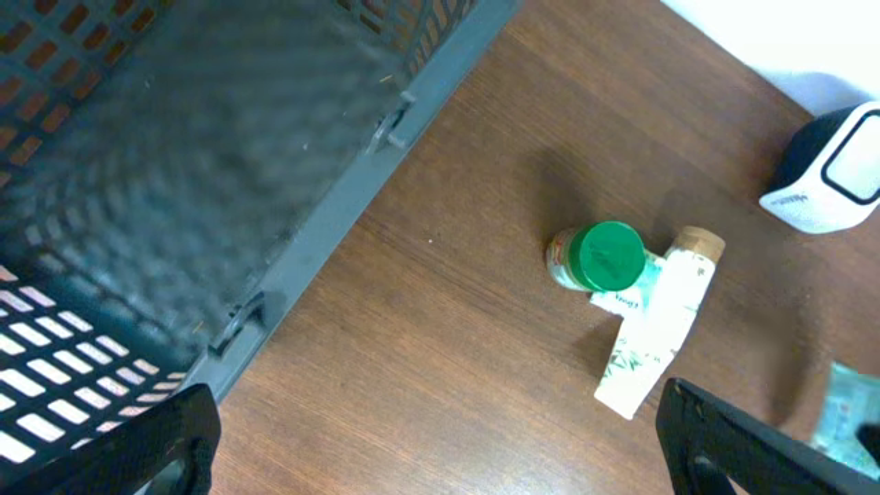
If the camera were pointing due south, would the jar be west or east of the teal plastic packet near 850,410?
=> east
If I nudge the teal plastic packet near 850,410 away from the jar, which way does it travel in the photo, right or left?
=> right
